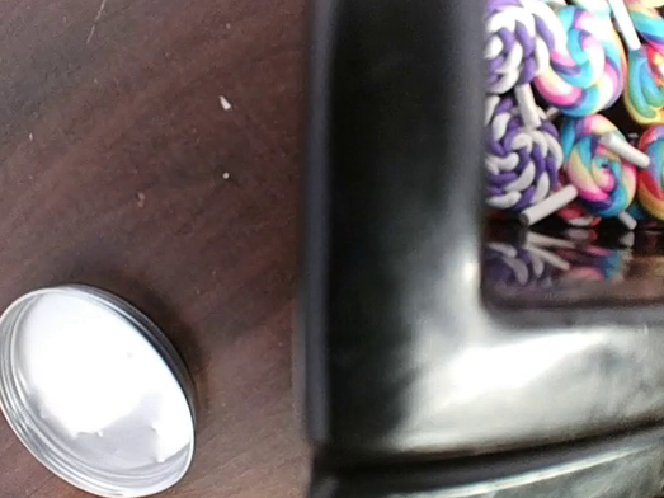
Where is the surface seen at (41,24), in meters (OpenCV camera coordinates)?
(-0.101, -0.079, 0.112)

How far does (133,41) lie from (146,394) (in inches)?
4.71

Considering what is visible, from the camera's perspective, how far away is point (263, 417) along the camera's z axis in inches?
5.55

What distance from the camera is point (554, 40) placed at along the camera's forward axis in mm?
77

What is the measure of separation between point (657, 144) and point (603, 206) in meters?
0.026

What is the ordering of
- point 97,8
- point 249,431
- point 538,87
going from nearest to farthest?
point 538,87 → point 97,8 → point 249,431

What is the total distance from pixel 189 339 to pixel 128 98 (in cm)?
8.0

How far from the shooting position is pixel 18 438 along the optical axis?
0.145 meters

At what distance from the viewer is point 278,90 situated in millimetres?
119

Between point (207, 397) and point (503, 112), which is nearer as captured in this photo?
point (503, 112)

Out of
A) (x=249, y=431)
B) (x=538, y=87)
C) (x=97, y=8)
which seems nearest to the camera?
(x=538, y=87)

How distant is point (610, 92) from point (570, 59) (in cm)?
1.3

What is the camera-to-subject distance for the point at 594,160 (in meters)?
0.088

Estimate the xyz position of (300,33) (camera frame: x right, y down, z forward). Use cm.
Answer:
(-1.0, -6.4, 11.6)

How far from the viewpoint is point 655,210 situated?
9.0 cm

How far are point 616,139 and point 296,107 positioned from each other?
0.087 meters

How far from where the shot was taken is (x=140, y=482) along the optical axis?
0.142m

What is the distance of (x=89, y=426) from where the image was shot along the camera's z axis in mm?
143

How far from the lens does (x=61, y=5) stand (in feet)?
0.362

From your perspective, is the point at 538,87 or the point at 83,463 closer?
the point at 538,87

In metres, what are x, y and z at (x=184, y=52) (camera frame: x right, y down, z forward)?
(-0.045, -0.060, 0.116)

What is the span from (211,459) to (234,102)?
126 millimetres
